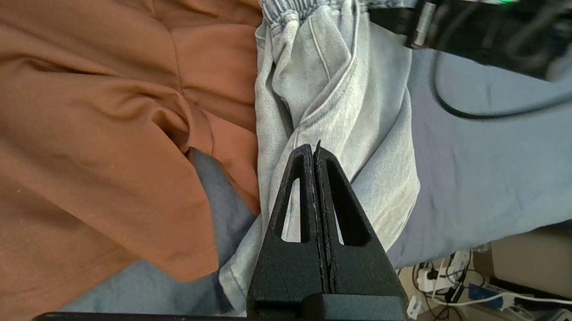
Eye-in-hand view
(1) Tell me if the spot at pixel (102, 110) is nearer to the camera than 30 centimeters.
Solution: yes
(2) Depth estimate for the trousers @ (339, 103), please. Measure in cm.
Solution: 27.6
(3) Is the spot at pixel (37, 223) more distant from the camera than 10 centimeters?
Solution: yes
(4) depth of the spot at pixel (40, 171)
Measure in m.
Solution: 0.218
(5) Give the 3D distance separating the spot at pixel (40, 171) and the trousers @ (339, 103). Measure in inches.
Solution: 9.8
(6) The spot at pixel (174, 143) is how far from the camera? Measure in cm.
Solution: 26.9
